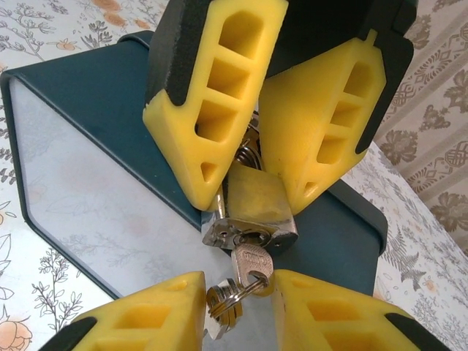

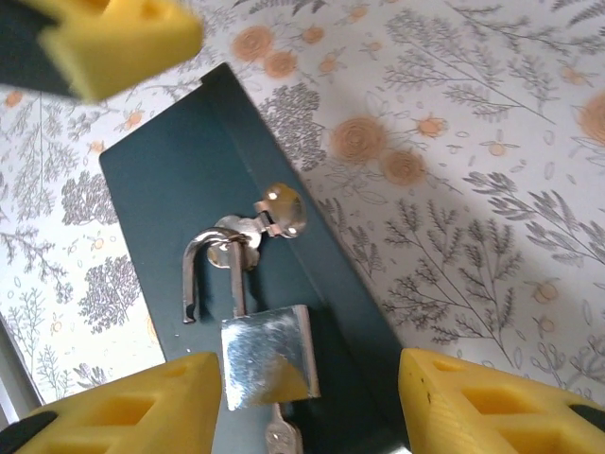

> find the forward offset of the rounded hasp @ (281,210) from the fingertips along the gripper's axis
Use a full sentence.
The approach-axis offset between the TCP and the rounded hasp @ (281,210) is 5.4 centimeters.
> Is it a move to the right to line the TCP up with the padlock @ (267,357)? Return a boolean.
false
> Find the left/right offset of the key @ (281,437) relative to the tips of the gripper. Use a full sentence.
The side-to-side move that centers the gripper on the key @ (281,437) is 0.8 centimeters to the left.
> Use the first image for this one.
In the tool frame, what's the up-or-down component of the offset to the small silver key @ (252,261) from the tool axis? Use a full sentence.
In the wrist view, the vertical jog that puts the tool tip in line with the small silver key @ (252,261) is 1.2 centimeters up.
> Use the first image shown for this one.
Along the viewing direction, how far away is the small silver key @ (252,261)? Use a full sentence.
The small silver key @ (252,261) appears at a camera distance of 8.5 centimeters.
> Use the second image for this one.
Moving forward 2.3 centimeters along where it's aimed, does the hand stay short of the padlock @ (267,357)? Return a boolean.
false
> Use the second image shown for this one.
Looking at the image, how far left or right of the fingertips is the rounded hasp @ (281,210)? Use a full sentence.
The lateral move that lines the hand up with the rounded hasp @ (281,210) is 0.9 centimeters to the left.
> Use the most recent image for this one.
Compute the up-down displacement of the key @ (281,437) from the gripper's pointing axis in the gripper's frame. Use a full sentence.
The up/down offset of the key @ (281,437) from the tool axis, in the tool frame, is 3.2 centimeters down.
